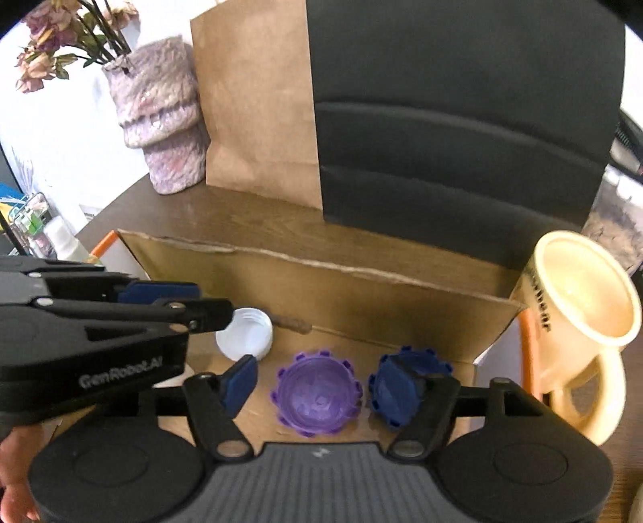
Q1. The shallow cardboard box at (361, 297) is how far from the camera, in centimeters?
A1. About 18.3 centimeters

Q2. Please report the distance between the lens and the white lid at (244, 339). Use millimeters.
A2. About 204 millimeters

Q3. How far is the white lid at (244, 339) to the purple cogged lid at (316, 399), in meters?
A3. About 0.070 meters

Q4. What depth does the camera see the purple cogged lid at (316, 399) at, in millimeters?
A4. About 167 millimeters

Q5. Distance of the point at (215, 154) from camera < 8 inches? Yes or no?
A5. No

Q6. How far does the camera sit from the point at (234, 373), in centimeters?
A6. About 10.8 centimeters

